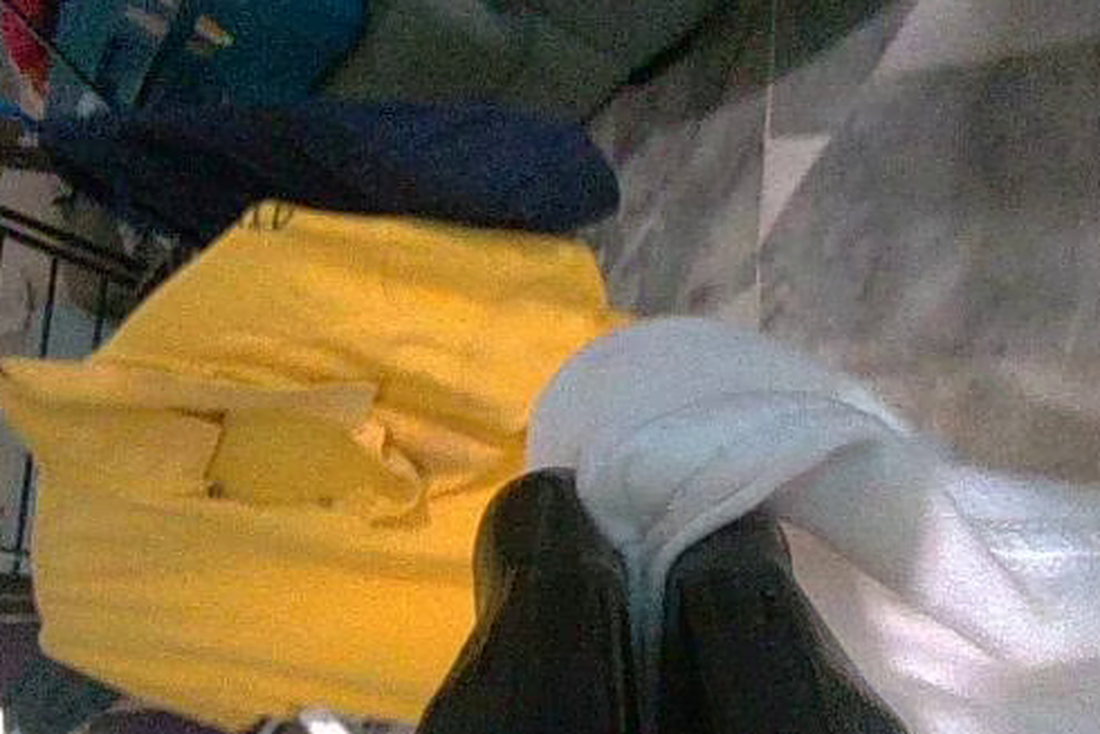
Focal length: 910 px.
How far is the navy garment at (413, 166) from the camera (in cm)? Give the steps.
Real size ≈ 38.7 cm
Opposite edges: (67, 177), (605, 160)
Apparent size = √((605 - 67)² + (177 - 160)²) = 538 px
Depth = focal length × real size / apparent size = 910 × 38.7 / 538 = 65.5 cm
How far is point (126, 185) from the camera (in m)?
0.63
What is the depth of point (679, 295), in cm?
120.4
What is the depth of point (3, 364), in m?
0.56
